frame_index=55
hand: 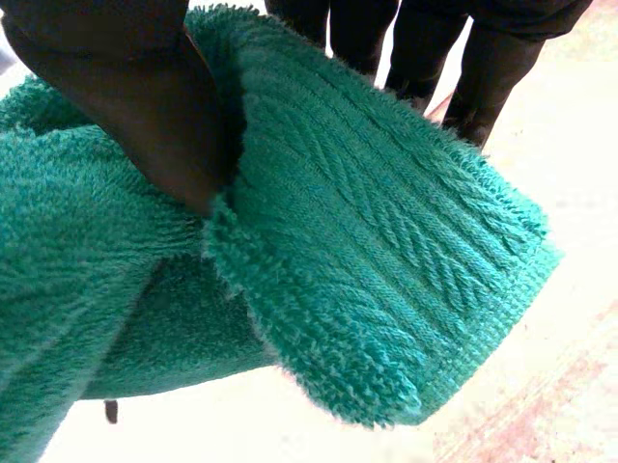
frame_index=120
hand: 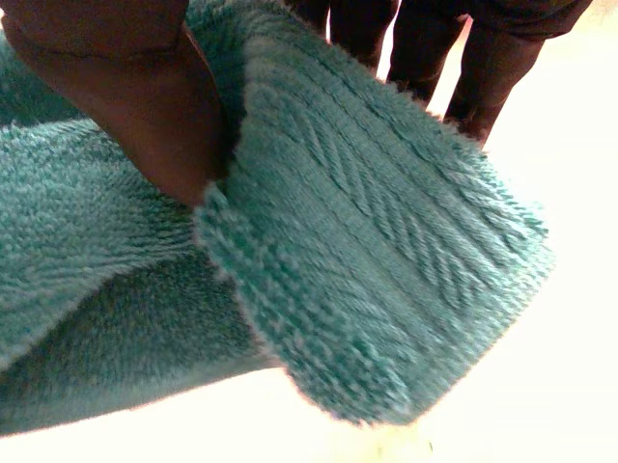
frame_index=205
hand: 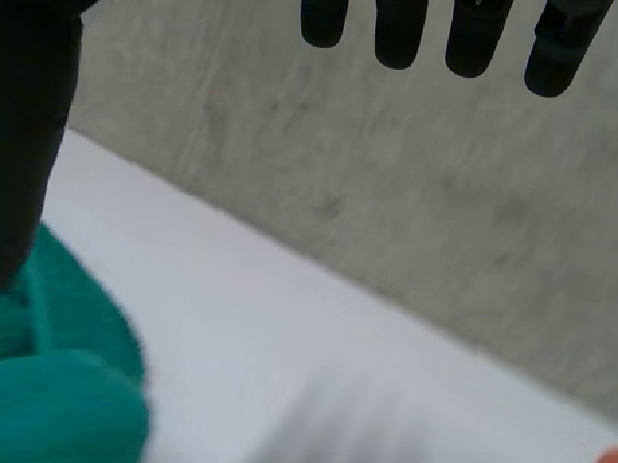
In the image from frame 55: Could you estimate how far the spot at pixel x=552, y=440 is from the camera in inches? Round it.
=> Roughly 21 inches
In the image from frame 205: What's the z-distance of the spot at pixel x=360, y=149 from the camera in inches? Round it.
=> Roughly 24 inches
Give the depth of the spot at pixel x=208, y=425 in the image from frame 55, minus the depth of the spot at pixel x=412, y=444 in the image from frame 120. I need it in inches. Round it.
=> 5 inches
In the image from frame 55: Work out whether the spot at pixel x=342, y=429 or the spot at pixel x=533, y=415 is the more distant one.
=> The spot at pixel x=342, y=429
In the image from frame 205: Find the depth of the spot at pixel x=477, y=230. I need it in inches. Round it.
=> Roughly 23 inches
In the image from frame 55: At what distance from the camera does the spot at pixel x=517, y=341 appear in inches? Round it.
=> Roughly 24 inches
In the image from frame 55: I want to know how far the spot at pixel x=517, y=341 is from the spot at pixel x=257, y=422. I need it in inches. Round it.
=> Roughly 20 inches
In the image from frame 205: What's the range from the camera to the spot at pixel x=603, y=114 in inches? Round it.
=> Roughly 21 inches
